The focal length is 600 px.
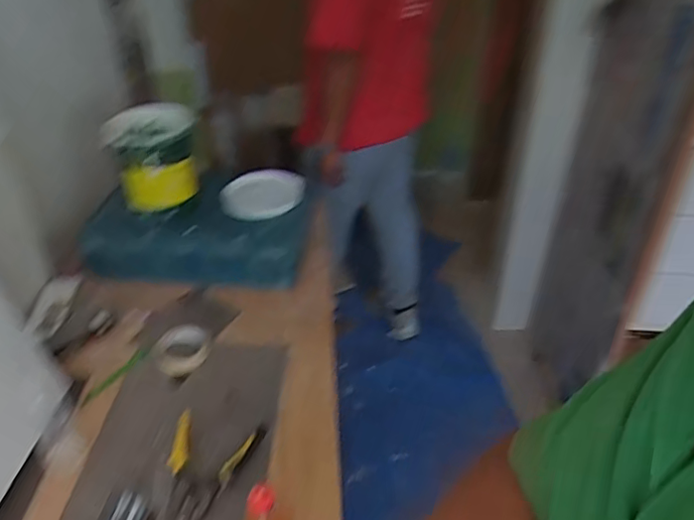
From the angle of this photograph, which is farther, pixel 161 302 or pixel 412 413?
pixel 412 413

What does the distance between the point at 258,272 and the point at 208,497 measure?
54.8cm

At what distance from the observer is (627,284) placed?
4.352ft

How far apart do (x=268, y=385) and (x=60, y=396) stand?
1.184 feet

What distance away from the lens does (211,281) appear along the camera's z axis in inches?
52.24

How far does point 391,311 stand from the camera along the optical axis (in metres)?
2.08

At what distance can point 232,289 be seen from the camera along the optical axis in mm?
1280

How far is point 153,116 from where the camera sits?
54.42 inches

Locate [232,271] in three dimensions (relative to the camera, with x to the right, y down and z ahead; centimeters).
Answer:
(-25.2, 2.5, 132.1)

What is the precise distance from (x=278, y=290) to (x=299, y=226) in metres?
0.17

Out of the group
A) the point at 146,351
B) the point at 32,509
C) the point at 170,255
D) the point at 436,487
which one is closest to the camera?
the point at 32,509

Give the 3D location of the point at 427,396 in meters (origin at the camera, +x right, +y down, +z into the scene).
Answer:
(0.247, 0.420, 1.843)

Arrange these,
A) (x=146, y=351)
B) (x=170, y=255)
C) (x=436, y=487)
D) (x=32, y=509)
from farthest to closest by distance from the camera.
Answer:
(x=436, y=487) > (x=170, y=255) > (x=146, y=351) > (x=32, y=509)

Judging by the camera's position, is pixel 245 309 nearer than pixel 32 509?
No

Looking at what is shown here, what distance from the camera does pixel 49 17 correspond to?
144.5cm

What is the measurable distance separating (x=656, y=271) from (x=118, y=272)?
1.17m

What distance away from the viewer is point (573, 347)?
4.729ft

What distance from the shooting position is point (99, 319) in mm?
1188

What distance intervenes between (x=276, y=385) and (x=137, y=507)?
34.8 centimetres

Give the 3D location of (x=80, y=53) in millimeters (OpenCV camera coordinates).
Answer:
(-682, -530, 1535)

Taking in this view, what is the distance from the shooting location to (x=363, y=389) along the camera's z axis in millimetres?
1882

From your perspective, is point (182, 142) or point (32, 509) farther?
point (182, 142)

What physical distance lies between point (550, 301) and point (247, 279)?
687mm
